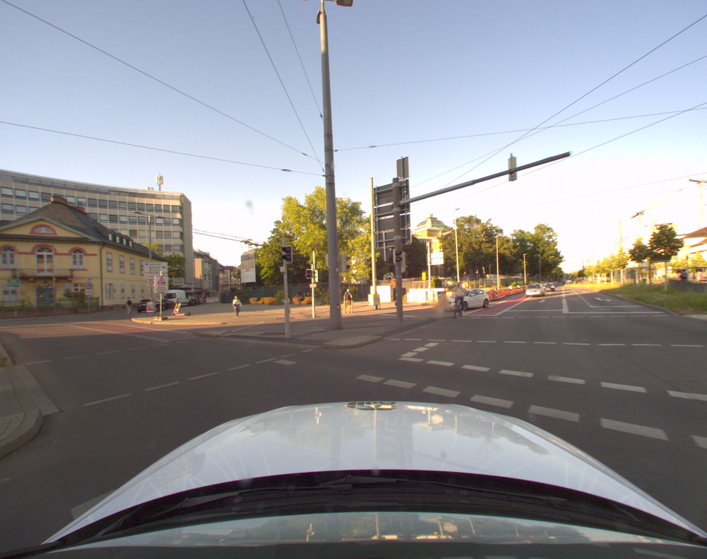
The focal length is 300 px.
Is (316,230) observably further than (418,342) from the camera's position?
Yes

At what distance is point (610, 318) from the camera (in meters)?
11.2

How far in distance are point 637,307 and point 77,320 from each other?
42623 millimetres

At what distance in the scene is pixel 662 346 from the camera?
618cm

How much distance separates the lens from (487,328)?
10326 mm

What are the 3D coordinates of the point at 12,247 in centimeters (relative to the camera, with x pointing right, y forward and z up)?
(-3880, 3618, 356)

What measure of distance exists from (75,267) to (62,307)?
7.13 metres

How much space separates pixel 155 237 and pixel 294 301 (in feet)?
187

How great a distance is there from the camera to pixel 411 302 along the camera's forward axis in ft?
104

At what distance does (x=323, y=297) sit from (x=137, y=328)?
23.6 metres

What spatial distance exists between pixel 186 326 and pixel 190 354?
1227cm

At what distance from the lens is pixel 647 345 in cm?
639

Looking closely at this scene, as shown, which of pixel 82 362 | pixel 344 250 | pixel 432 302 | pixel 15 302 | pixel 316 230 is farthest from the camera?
pixel 344 250

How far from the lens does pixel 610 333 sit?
8.07 metres

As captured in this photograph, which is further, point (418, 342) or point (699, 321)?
point (699, 321)

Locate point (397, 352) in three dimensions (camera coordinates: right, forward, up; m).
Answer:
(1.07, 7.05, -1.73)

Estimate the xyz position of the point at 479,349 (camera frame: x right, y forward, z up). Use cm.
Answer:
(305, 696, -166)

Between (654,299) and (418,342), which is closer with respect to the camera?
(418,342)

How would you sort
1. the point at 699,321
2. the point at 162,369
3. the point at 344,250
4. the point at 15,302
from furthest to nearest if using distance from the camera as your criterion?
the point at 344,250 → the point at 15,302 → the point at 699,321 → the point at 162,369

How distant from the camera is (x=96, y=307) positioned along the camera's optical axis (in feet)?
129

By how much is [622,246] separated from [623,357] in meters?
45.1

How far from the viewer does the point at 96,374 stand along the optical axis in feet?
21.2

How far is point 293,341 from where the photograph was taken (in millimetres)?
9673
